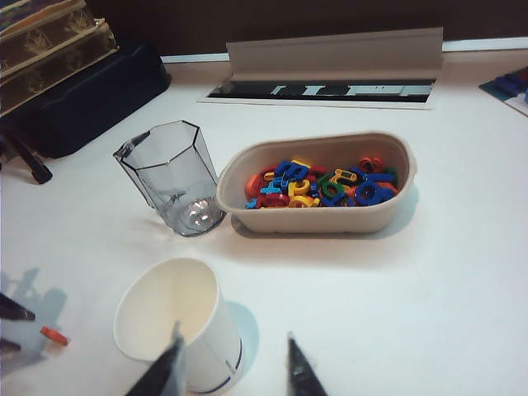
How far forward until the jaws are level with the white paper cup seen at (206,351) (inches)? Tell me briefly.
3.3 inches ahead.
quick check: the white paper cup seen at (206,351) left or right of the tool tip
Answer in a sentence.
I'd say left.
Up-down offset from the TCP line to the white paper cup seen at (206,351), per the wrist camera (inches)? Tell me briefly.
4.7 inches down in the tool frame.
